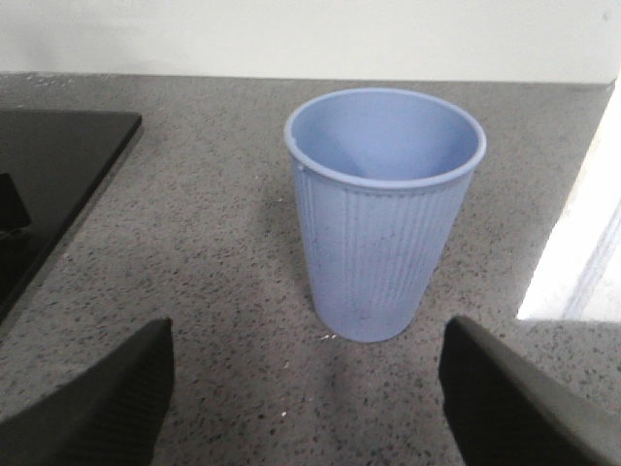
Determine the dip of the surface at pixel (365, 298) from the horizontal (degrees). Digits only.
82
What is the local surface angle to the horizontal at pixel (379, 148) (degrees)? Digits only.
78
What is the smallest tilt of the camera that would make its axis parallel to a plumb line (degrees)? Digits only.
49
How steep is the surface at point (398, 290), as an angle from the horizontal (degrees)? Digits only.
83
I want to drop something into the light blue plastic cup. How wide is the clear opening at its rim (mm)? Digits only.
76
